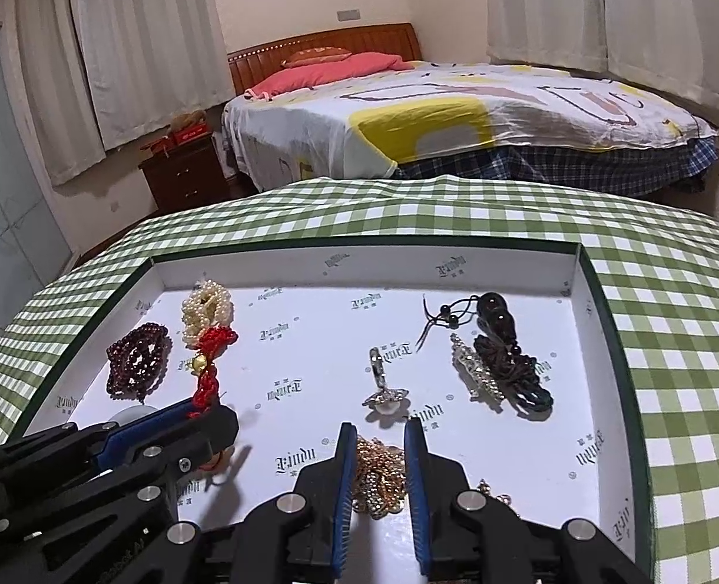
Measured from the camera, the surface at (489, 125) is 48.8 centimetres away.
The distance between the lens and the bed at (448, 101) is 47.6 centimetres.
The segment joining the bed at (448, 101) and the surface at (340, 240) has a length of 38.7 centimetres.
